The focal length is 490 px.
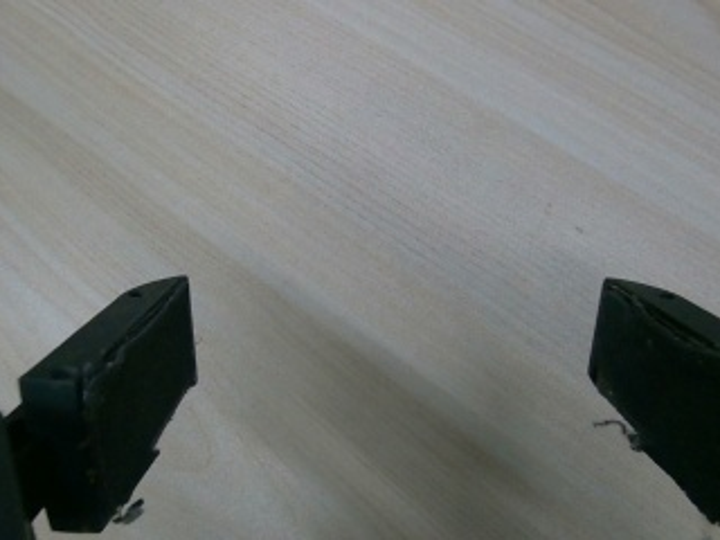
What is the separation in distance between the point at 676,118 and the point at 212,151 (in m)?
0.135

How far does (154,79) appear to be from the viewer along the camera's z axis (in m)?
0.156

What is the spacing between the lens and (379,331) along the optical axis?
0.431 feet

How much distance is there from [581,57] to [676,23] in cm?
3.0

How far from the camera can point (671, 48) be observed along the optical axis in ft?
0.474

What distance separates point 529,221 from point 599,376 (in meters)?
0.055

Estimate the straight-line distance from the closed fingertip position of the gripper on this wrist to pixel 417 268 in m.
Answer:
0.025

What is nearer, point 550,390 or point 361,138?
point 550,390

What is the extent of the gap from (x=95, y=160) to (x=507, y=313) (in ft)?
0.432

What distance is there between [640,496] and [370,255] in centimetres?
8.9

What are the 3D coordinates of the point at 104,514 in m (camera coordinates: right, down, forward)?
(-0.035, 0.033, 0.065)

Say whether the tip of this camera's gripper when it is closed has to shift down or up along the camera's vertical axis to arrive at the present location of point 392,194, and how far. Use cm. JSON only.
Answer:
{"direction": "up", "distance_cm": 2.8}

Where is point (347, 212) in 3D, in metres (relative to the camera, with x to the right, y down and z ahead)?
(-0.004, -0.016, 0.140)

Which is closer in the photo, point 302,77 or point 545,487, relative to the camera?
point 545,487

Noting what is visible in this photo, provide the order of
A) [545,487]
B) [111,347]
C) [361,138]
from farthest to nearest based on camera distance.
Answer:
[361,138] > [545,487] > [111,347]

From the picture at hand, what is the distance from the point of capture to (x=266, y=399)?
5.10 inches

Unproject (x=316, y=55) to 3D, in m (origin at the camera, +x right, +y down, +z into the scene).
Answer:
(-0.014, -0.068, 0.154)

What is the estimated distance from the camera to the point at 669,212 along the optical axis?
5.23 inches

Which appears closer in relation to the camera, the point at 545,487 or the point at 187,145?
the point at 545,487

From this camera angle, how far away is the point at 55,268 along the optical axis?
143 mm

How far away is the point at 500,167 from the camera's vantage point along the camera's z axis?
140mm

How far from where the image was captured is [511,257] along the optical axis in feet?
0.437

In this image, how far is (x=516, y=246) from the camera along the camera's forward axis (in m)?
0.134

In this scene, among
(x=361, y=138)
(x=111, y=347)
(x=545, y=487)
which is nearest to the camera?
(x=111, y=347)

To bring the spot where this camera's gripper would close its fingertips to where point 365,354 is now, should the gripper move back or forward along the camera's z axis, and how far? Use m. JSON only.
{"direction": "forward", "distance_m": 0.018}

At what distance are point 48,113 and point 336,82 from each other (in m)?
0.095

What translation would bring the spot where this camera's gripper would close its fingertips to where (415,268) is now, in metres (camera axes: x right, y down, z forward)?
(0.009, -0.007, 0.022)
